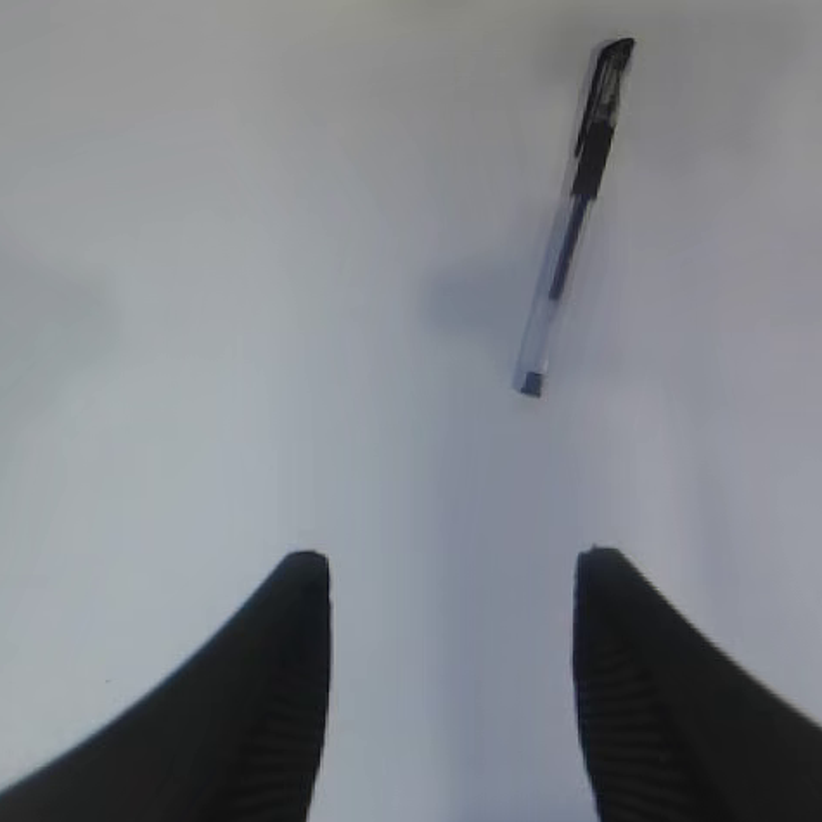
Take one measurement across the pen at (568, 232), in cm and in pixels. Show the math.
Real size ~ 14.9 cm
Endpoints: (526, 395), (620, 40)
Apparent size = sqrt((620 - 526)**2 + (395 - 40)**2) = 367 px
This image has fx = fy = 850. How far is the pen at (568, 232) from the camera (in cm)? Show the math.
Depth = focal length * real size / apparent size = 850 * 14.9 / 367 = 34.5 cm
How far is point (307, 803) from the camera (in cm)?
10.5
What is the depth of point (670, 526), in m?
0.339
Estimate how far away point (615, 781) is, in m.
0.099
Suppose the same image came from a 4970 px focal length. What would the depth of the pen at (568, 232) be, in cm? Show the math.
Depth = focal length * real size / apparent size = 4970 * 14.9 / 367 = 201.8 cm
